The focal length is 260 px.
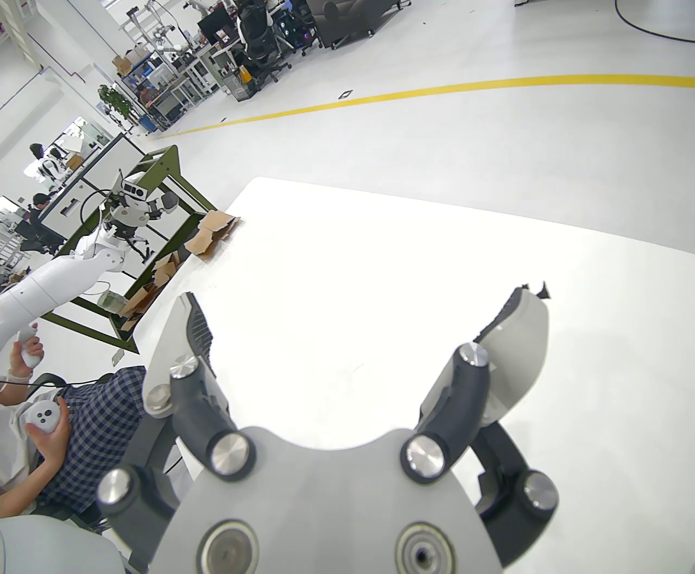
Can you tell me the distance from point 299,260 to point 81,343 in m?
2.69

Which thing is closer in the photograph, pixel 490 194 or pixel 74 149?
pixel 490 194

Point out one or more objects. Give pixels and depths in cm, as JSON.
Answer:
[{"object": "dark green rack", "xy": [163, 163], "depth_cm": 84.9}]

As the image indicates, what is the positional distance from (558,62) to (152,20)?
18.205 ft

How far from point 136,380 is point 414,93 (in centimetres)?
227.0

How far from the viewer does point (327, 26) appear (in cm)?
283.8

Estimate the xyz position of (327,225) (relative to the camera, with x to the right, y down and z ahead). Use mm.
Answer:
(-34, -99, 550)

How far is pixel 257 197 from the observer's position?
2.484ft

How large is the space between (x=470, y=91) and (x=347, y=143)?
860 millimetres

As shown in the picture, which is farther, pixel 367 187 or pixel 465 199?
pixel 367 187

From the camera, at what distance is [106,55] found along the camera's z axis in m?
3.64

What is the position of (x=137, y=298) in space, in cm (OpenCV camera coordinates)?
(-79.5, 10.4, 96.7)

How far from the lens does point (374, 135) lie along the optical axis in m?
1.78

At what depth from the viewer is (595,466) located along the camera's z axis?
0.20 m

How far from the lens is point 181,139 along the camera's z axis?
11.901 feet

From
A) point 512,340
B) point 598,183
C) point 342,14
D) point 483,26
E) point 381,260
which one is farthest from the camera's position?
point 342,14

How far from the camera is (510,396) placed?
0.253ft

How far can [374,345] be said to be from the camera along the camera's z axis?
0.36m
